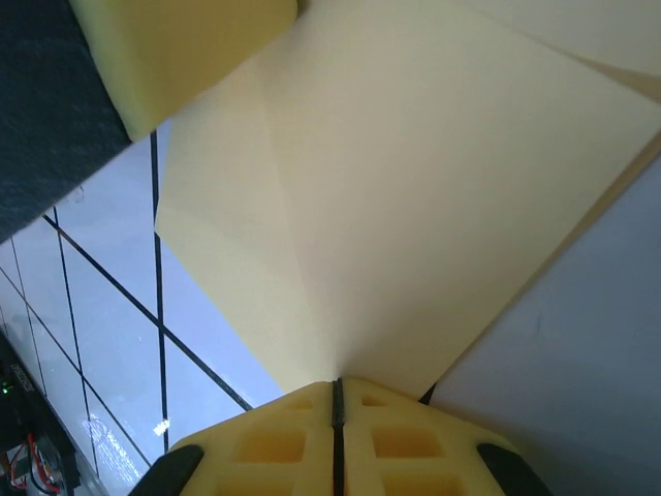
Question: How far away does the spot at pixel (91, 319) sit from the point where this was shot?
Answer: 20.7cm

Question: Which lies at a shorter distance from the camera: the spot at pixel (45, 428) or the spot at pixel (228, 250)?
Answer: the spot at pixel (228, 250)

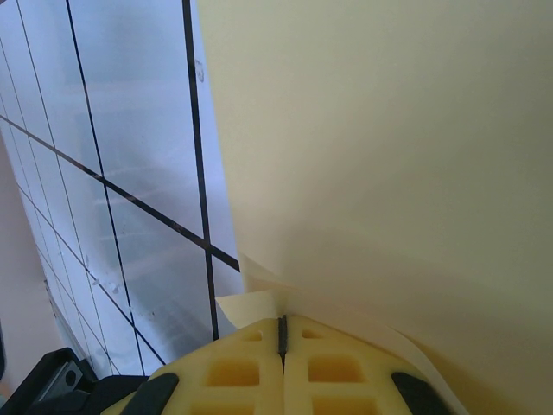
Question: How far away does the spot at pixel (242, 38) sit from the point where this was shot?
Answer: 7.7cm

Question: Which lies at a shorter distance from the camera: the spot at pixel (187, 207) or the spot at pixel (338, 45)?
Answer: the spot at pixel (338, 45)

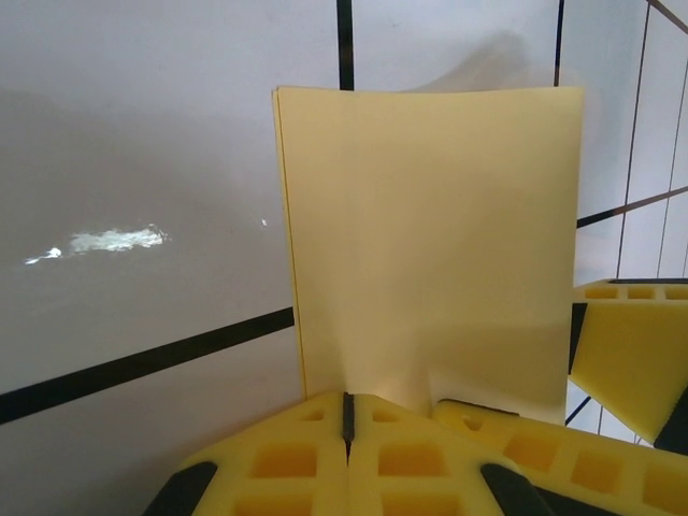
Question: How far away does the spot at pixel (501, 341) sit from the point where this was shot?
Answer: 12.0cm

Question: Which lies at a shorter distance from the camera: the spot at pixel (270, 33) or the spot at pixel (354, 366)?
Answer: the spot at pixel (270, 33)

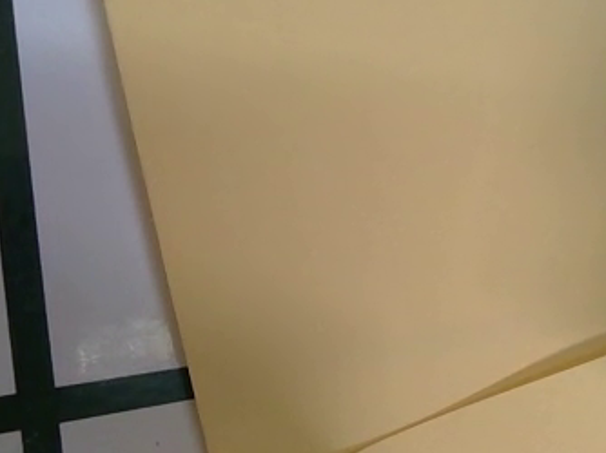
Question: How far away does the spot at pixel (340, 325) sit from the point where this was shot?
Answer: 9.6cm

